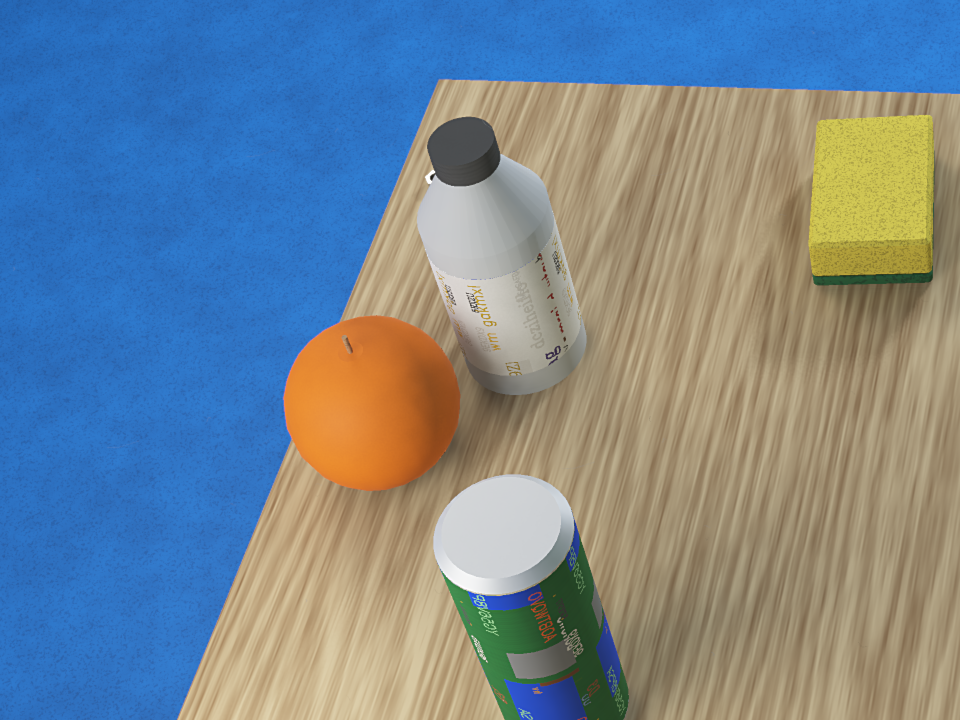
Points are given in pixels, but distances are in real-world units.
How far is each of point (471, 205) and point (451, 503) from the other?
17.0cm

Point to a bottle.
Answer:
(499, 262)

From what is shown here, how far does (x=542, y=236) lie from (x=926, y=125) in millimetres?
212

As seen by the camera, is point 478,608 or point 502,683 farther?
point 502,683

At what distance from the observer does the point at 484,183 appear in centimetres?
82.6

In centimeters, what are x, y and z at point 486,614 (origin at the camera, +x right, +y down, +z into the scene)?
(0.2, 9.3, 69.5)

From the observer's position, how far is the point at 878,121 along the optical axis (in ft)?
3.054

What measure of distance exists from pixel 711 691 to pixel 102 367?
121.3 centimetres

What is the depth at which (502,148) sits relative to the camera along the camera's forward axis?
102.1cm

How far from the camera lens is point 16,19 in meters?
2.303

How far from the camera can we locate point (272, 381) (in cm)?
183.2

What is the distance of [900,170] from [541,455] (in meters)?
0.220

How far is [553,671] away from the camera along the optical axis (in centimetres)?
72.4

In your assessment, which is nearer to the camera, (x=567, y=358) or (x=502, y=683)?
(x=502, y=683)

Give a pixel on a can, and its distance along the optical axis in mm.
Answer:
[530,601], 688 mm

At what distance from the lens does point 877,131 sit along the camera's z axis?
0.927m

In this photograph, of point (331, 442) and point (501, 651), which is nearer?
point (501, 651)

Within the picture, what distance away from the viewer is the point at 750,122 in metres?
0.992

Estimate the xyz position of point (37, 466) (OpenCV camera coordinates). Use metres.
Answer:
(-0.426, 0.103, 1.829)
